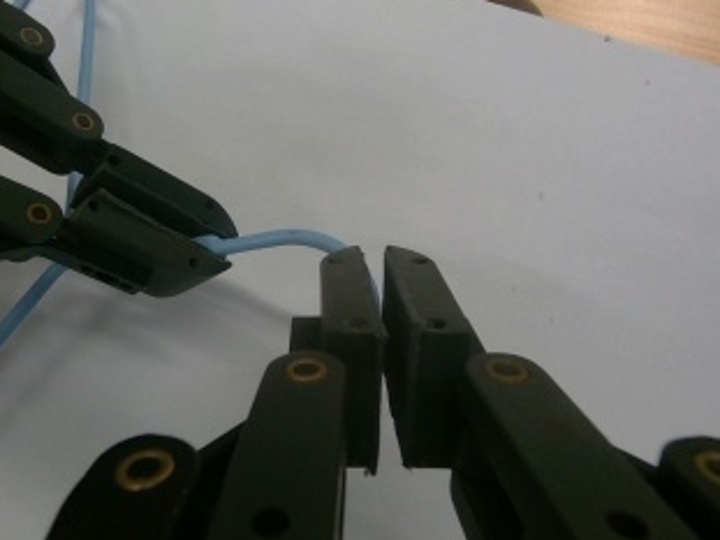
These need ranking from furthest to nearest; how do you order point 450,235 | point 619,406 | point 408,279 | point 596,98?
point 596,98 > point 450,235 > point 619,406 > point 408,279

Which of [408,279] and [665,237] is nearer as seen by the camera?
[408,279]

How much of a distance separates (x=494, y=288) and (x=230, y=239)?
0.086m

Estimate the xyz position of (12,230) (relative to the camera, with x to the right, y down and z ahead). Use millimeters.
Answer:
(-72, -8, 99)

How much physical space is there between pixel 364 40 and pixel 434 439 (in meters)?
0.187

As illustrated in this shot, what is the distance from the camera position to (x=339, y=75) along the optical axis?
0.208 m

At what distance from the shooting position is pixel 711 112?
19.9 cm

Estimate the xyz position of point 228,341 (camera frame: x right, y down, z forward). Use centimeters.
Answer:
(-4.2, 2.3, 15.8)

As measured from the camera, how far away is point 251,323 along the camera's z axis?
161 millimetres

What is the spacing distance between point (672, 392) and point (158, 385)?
6.05 inches

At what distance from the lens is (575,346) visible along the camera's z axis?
6.25 inches

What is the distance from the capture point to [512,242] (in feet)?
0.572

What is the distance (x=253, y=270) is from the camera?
16.9 centimetres

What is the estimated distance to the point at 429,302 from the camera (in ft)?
0.275

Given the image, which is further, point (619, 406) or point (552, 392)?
point (619, 406)

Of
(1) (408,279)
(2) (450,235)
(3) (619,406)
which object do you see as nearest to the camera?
(1) (408,279)

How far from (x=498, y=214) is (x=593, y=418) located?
0.071m

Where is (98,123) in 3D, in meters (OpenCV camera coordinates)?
(-0.065, -0.036, 0.119)

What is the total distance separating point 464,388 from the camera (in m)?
0.072

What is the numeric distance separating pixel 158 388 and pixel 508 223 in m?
0.127

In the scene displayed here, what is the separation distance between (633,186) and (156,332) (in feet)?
0.564

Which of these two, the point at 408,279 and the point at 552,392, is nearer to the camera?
the point at 552,392

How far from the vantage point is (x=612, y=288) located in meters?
0.167
